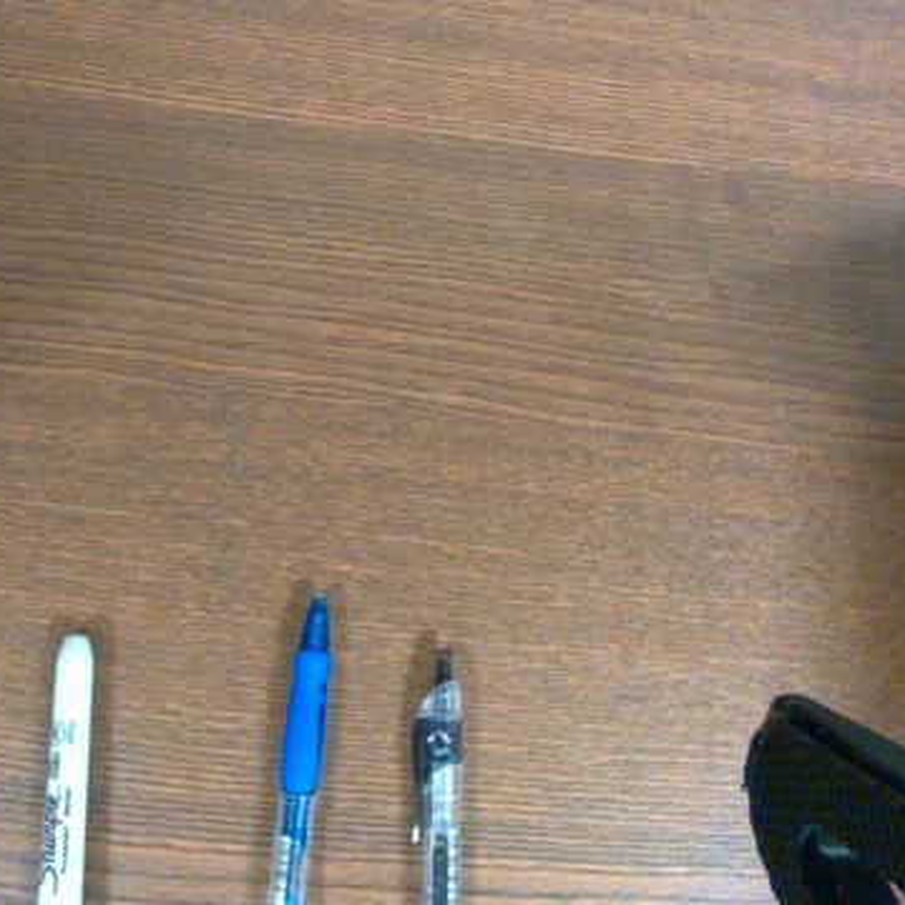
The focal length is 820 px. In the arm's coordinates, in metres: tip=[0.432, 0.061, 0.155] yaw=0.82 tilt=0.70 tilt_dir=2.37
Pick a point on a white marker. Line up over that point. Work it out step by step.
White marker: pixel (74, 667)
Going straight down, the gripper lands at: (355, 692)
Error right in the image ~ -0.085 m
Error up in the image ~ 0.007 m
Image right, in the arm's axes = (cos(yaw), sin(yaw)) = (cos(0.82), sin(0.82)) = (0.682, 0.731)
Image up, in the arm's axes = (-sin(yaw), cos(yaw)) = (-0.731, 0.682)
Move = error right * image right + error up * image up = -0.085 * (0.682, 0.731) + 0.007 * (-0.731, 0.682) = (-0.063, -0.057) m
New position = tip + move = (0.432, 0.061) + (-0.063, -0.057) = (0.369, 0.004) m
Length of the move = sqrt((-0.063)**2 + (-0.057)**2) = 0.085 m
Lined up before moving (within 0.02 m)? 0.085 >= 0.02, so no
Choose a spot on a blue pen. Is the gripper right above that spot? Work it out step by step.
Blue pen: pixel (312, 662)
Going straight down, the gripper lands at: (355, 692)
Error right in the image ~ -0.013 m
Error up in the image ~ 0.010 m
Image right, in the arm's axes = (cos(yaw), sin(yaw)) = (cos(0.82), sin(0.82)) = (0.682, 0.731)
Image up, in the arm's axes = (-sin(yaw), cos(yaw)) = (-0.731, 0.682)
Move = error right * image right + error up * image up = -0.013 * (0.682, 0.731) + 0.010 * (-0.731, 0.682) = (-0.016, -0.003) m
New position = tip + move = (0.432, 0.061) + (-0.016, -0.003) = (0.416, 0.058) m
Length of the move = sqrt((-0.016)**2 + (-0.003)**2) = 0.016 m
Lined up (within 0.02 m)? 0.016 < 0.02, so yes
